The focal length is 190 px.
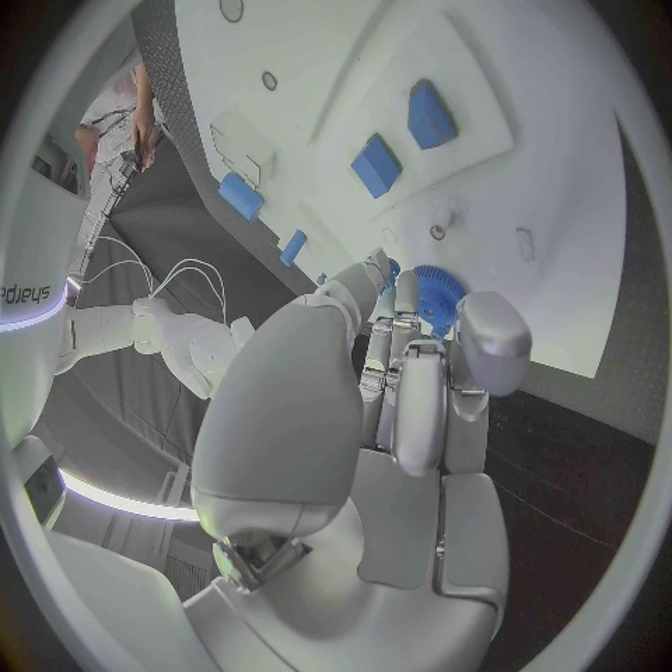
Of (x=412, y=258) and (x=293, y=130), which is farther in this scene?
(x=412, y=258)

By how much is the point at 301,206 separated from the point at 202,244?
1253mm

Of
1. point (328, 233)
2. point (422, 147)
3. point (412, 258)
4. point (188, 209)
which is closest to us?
point (422, 147)

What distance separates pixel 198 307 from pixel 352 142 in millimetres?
1432

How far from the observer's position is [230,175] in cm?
19.9

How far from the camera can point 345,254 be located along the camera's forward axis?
21.3cm

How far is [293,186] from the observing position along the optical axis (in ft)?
0.555

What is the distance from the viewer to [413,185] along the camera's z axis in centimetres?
9.1

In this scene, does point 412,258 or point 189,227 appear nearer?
point 412,258

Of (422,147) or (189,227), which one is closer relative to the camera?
(422,147)

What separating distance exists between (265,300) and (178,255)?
0.682 m

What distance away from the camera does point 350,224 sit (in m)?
0.164

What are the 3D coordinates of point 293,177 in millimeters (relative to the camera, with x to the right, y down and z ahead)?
(-44, -123, 156)

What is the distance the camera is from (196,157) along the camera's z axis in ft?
0.776

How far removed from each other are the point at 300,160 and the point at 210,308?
1326 millimetres

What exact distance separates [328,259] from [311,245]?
2.8 centimetres

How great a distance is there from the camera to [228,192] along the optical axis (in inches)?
8.12

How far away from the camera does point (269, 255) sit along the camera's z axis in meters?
0.501

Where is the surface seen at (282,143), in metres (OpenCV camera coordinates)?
(-0.048, -0.130, 0.124)

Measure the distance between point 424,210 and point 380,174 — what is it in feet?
0.134

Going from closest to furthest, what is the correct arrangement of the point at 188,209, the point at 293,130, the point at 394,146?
the point at 394,146 < the point at 293,130 < the point at 188,209

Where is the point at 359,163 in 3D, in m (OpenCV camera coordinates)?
(0.010, -0.072, 0.082)

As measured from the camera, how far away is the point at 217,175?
0.817ft
